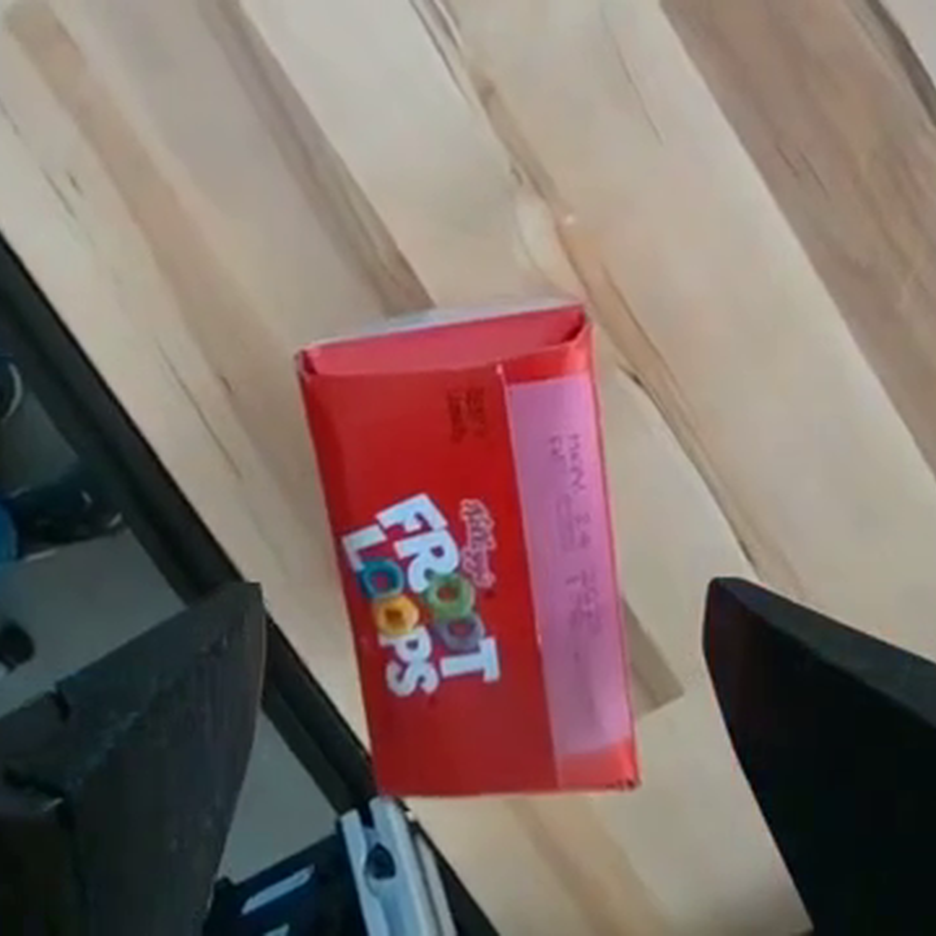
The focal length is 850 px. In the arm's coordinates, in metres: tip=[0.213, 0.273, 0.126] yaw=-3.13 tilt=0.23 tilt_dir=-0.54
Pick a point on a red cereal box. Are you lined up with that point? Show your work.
Red cereal box: at (461, 562)
Going straight down, the gripper lands at: (504, 585)
Gap right in the picture ≈ -0.007 m
Gap up in the picture ≈ 0.002 m
Picture right, in the arm's axes = (cos(yaw), sin(yaw)) = (cos(-3.13), sin(-3.13)) = (-1.000, -0.012)
Picture up, in the arm's axes = (-sin(yaw), cos(yaw)) = (0.012, -1.000)
Move = gap right × picture right + gap up × picture up = -0.007 × (-1.000, -0.012) + 0.002 × (0.012, -1.000) = (0.007, -0.002) m
Goal = tip + move = (0.213, 0.273) + (0.007, -0.002) = (0.220, 0.271) m
Length of the move = √(0.007² + (-0.002)²) = 0.007 m
Lined up (within 0.02 m)? 0.007 < 0.02, so yes
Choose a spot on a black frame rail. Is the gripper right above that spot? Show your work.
Black frame rail: at (35, 339)
Going straight down, the gripper lands at: (504, 585)
Gap right in the picture ≈ -0.155 m
Gap up in the picture ≈ 0.021 m
Picture right, in the arm's axes = (cos(yaw), sin(yaw)) = (cos(-3.13), sin(-3.13)) = (-1.000, -0.012)
Picture up, in the arm's axes = (-sin(yaw), cos(yaw)) = (0.012, -1.000)
Move = gap right × picture right + gap up × picture up = -0.155 × (-1.000, -0.012) + 0.021 × (0.012, -1.000) = (0.155, -0.019) m
Goal = tip + move = (0.213, 0.273) + (0.155, -0.019) = (0.368, 0.254) m
Length of the move = √(0.155² + (-0.019)²) = 0.156 m
Lined up (within 0.02 m)? 0.156 ≥ 0.02, so no
